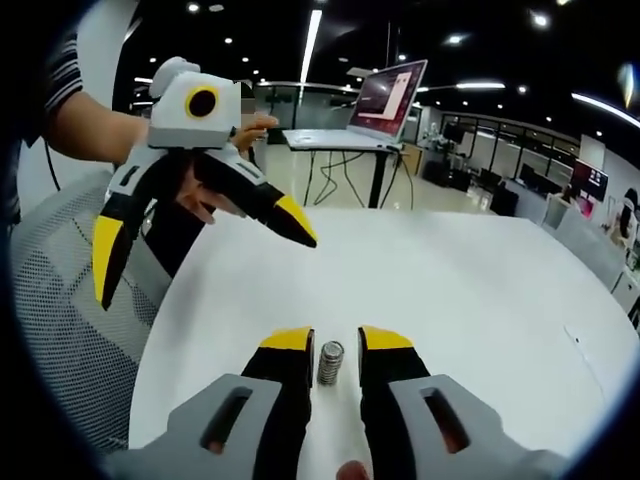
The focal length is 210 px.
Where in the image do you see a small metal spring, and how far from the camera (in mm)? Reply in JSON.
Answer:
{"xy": [330, 362], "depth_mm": 127}

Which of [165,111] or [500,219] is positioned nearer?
[165,111]

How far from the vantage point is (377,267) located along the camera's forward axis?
0.977 feet

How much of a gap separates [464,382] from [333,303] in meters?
0.171

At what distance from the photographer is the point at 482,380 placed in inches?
5.21

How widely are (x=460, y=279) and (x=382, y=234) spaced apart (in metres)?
0.166

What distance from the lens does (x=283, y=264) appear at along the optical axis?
0.931 feet

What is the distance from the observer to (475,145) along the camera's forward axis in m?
4.297

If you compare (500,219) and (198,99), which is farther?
(500,219)

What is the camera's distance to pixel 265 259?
288mm

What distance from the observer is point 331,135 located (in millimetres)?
546

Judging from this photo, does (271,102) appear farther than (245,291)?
Yes

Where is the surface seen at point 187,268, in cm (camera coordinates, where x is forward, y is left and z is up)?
(24.8, 19.6, -4.5)

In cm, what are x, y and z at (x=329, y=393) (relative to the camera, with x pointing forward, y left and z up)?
(13.7, -0.2, -12.7)

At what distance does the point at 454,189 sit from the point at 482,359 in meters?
5.621

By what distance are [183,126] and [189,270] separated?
0.199m

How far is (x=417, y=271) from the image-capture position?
295 mm

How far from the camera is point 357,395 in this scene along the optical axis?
13.7 centimetres
